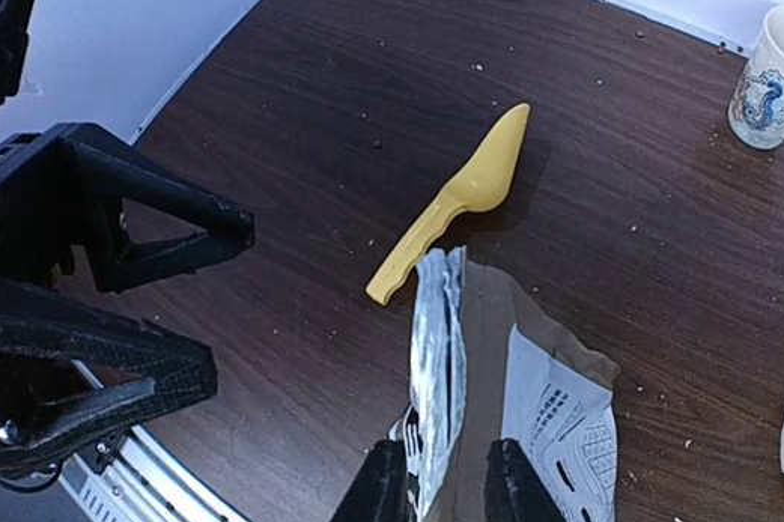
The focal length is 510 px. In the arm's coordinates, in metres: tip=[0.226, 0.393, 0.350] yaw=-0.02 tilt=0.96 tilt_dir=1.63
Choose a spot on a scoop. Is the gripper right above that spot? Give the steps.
Scoop: pixel (479, 187)
Going straight down, the gripper lands at: (493, 461)
Offset right in the image ≈ -0.001 m
Offset up in the image ≈ 0.230 m
Image right, in the arm's axes = (cos(yaw), sin(yaw)) = (cos(-0.02), sin(-0.02)) = (1.000, -0.020)
Image up, in the arm's axes = (-sin(yaw), cos(yaw)) = (0.020, 1.000)
Move = offset right * image right + offset up * image up = -0.001 * (1.000, -0.020) + 0.230 * (0.020, 1.000) = (0.004, 0.230) m
Target = tip + move = (0.226, 0.393) + (0.004, 0.230) = (0.230, 0.623) m
Length of the move = sqrt(0.004^2 + 0.230^2) = 0.230 m
Lined up (within 0.02 m)? 0.230 >= 0.02, so no
